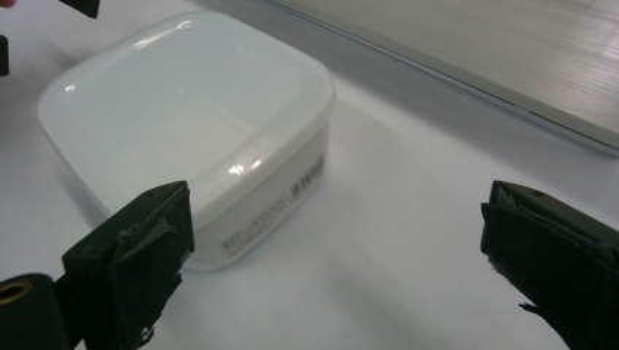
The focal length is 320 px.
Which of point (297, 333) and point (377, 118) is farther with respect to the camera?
point (377, 118)

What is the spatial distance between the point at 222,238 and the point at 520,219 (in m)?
0.11

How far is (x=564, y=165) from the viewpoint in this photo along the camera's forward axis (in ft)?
0.60

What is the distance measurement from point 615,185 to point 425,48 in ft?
0.46

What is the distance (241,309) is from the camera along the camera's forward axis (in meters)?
0.15

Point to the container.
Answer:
[190,124]

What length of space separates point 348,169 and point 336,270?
0.06 meters

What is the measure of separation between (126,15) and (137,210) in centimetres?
32.9

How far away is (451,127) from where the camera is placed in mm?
206

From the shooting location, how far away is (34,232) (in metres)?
0.19

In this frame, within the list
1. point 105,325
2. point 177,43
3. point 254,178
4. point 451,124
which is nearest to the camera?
point 105,325

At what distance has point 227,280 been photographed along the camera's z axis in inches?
6.38

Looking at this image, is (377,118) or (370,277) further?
(377,118)

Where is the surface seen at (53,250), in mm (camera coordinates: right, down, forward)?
(-145, 42, 178)

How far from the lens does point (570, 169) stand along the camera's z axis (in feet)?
0.60

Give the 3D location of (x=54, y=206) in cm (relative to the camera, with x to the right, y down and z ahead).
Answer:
(-15.8, 1.9, 19.5)

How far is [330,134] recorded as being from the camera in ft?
0.69

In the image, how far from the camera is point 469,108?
21.4 centimetres
